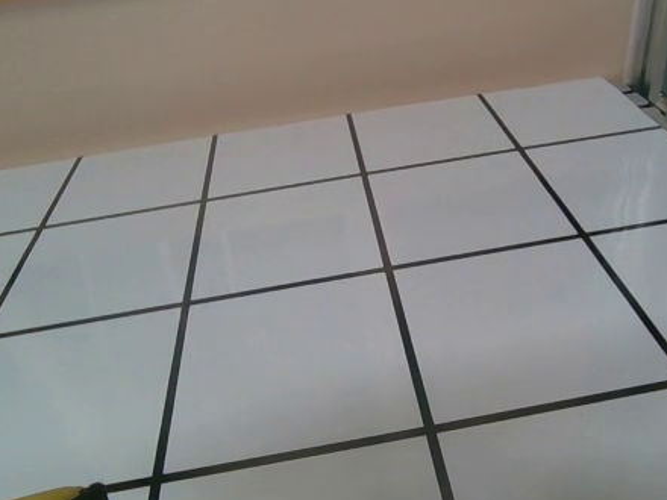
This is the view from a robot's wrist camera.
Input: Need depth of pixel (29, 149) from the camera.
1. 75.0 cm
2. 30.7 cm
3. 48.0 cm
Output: 3
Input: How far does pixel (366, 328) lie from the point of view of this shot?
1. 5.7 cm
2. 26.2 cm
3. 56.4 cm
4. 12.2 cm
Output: 2
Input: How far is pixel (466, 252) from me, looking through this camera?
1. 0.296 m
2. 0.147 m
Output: 1
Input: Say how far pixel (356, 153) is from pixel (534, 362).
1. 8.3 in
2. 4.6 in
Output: 1
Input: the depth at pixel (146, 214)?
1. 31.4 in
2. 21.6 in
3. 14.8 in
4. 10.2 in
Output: 3
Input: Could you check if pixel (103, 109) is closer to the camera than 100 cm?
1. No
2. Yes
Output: 2
